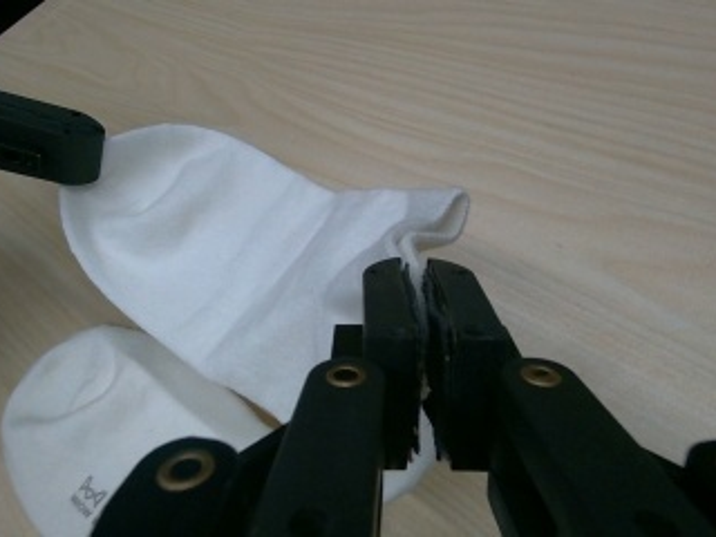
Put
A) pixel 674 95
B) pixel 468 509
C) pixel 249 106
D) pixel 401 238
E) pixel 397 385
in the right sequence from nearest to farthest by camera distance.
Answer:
pixel 397 385 → pixel 401 238 → pixel 468 509 → pixel 674 95 → pixel 249 106

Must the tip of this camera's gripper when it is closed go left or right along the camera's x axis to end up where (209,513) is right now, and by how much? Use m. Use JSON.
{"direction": "left", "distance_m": 0.027}

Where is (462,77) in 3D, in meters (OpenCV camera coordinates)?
(0.054, -0.098, 0.248)

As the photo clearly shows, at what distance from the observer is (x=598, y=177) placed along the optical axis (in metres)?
0.198

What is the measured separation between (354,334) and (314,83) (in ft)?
0.727

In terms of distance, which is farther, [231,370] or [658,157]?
[658,157]

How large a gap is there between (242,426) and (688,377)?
6.01 inches

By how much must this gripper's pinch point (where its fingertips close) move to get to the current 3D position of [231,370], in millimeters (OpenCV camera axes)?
(-54, 28, 52)

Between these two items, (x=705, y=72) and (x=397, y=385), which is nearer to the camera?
(x=397, y=385)

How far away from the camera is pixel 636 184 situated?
0.192 meters

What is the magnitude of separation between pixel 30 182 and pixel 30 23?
0.676 ft

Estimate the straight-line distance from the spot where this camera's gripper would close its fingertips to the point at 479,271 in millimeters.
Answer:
86

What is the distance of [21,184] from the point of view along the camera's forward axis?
299 mm

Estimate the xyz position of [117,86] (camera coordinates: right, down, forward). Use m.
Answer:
(-0.161, -0.122, 0.327)

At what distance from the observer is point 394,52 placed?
0.271 meters

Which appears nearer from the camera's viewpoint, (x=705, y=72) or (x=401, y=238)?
(x=401, y=238)

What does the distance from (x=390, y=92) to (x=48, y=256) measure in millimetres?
200

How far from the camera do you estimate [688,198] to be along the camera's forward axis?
0.600ft

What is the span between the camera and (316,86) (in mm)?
274

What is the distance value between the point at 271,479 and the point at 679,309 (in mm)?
163

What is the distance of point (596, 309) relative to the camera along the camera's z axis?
17.1 cm

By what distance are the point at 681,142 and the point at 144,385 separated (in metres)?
0.242

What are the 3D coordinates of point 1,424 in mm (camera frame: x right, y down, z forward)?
(-153, 67, 211)

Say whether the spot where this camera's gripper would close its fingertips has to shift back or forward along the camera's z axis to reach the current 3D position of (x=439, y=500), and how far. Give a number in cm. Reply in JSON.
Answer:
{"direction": "forward", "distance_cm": 4.1}

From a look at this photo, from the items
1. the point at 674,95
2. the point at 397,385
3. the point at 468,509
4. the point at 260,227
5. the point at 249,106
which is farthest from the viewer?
the point at 249,106

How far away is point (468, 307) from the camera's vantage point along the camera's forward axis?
82mm

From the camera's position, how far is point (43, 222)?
0.900 feet
